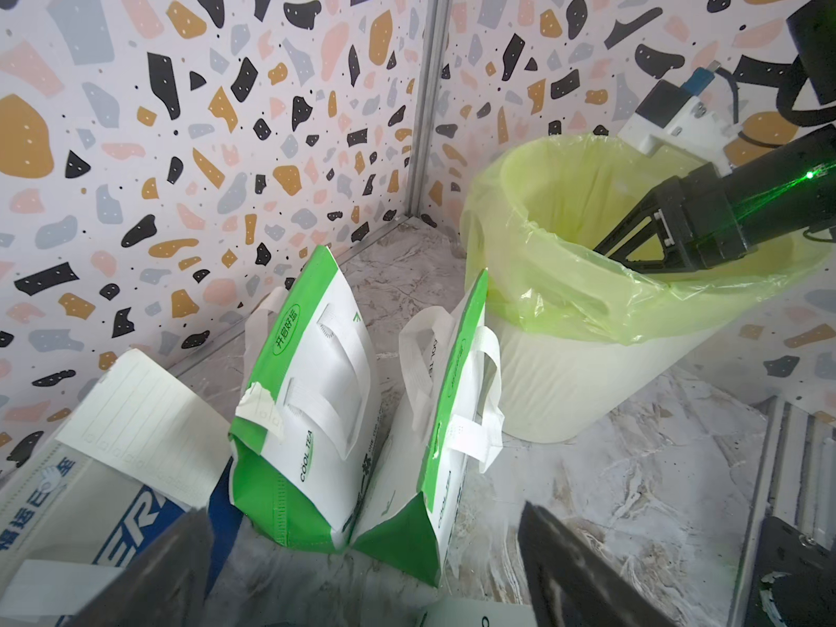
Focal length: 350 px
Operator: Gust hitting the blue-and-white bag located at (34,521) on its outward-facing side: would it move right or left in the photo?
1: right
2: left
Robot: 1: right
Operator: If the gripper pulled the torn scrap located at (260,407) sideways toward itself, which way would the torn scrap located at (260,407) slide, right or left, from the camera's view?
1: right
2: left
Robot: 1: right
